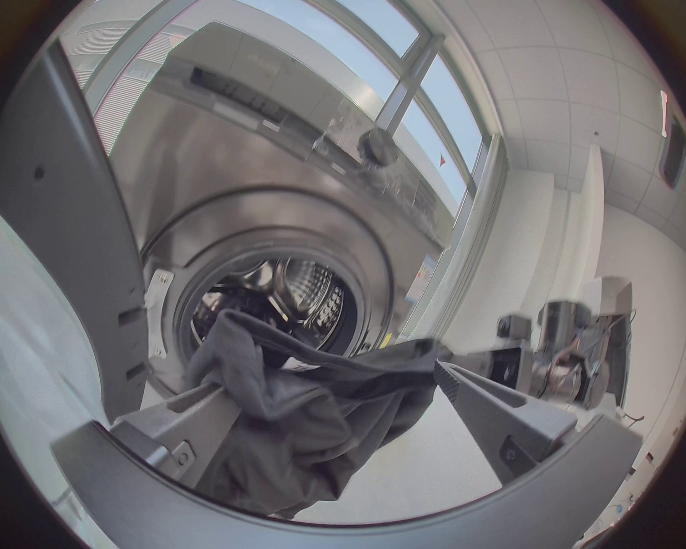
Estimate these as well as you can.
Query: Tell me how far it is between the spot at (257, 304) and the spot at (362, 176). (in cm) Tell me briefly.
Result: The spot at (362, 176) lies at a distance from the spot at (257, 304) of about 49.8 cm.
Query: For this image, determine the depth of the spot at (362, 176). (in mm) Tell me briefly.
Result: The distance between the lens and the spot at (362, 176) is 237 mm.
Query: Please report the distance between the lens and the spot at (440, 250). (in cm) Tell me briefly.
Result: The range from the camera to the spot at (440, 250) is 40.9 cm.
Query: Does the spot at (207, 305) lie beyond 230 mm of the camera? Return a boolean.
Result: true
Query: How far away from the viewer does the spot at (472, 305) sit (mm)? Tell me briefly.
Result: Looking through the camera, the spot at (472, 305) is about 1983 mm away.
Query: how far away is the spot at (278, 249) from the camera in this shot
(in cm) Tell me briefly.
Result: The distance between the lens and the spot at (278, 249) is 22.3 cm.
